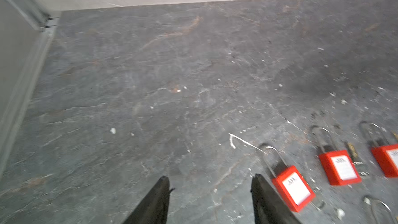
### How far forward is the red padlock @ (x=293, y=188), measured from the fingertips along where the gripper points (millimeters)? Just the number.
79

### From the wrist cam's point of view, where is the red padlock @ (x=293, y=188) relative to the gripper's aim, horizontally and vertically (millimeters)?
right 123, then down 118

